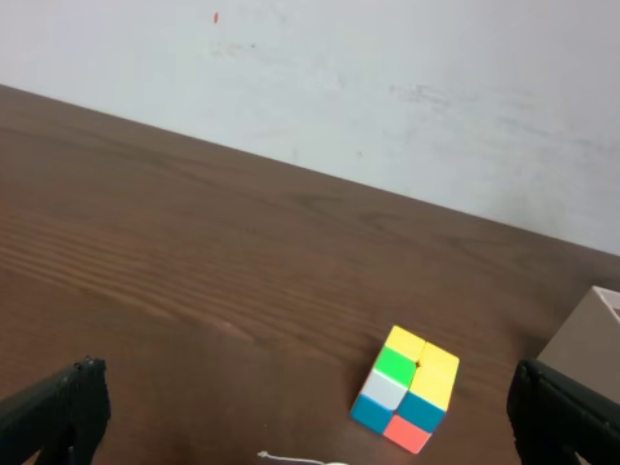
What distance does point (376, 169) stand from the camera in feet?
2.005

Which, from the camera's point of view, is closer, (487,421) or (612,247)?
(487,421)

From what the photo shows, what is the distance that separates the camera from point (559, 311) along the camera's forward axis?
1.534 ft

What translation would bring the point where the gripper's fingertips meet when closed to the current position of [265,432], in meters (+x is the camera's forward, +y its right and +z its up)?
(0.166, -0.025, -0.091)

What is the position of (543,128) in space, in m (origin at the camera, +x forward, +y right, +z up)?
(0.553, 0.306, 0.137)

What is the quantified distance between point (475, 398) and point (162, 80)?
0.550 meters

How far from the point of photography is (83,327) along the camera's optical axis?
29.2 centimetres

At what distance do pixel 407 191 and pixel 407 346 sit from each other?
372 millimetres

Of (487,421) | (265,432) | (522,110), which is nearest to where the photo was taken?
(265,432)

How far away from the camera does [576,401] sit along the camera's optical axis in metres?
0.073

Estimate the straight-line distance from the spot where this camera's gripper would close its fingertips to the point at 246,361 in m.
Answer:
0.222

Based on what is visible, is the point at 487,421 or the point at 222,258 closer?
the point at 487,421

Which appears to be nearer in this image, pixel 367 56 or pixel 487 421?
pixel 487 421

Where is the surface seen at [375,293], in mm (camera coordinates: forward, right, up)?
(410, 63, -60)

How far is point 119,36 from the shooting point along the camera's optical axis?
56.7cm

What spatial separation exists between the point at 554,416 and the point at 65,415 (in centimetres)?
9.2

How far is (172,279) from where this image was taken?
0.357m

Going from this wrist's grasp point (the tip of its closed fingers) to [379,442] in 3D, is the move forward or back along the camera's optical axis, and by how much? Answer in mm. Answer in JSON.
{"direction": "forward", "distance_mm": 180}

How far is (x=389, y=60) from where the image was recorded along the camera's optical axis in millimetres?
536

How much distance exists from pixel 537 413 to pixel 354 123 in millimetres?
532

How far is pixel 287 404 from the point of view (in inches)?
11.11

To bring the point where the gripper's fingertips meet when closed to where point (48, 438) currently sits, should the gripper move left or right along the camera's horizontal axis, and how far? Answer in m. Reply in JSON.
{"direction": "left", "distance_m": 0.045}

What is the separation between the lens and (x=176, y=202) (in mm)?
463

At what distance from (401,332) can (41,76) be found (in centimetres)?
63.4

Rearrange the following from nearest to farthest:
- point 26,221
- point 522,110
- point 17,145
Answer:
1. point 26,221
2. point 17,145
3. point 522,110

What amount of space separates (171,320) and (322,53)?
39.4cm

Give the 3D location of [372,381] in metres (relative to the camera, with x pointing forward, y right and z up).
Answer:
(0.264, 0.039, -0.094)
